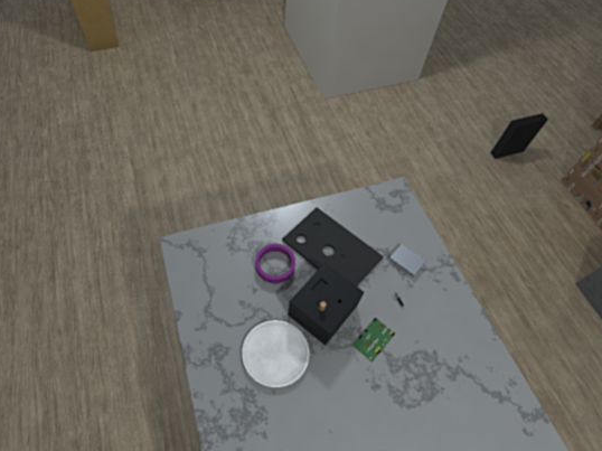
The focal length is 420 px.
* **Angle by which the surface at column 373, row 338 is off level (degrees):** 0
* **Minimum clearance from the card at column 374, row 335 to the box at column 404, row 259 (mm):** 139
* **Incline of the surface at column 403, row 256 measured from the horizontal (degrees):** 0
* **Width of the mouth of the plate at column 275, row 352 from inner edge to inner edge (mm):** 130
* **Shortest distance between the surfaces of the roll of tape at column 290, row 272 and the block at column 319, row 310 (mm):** 53
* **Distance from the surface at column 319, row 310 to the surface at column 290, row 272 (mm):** 136
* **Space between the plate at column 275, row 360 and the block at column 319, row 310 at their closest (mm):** 13
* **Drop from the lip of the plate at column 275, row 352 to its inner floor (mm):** 9
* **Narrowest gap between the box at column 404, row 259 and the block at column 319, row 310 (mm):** 144
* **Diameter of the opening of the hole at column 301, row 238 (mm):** 25
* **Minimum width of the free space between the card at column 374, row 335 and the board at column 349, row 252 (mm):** 75
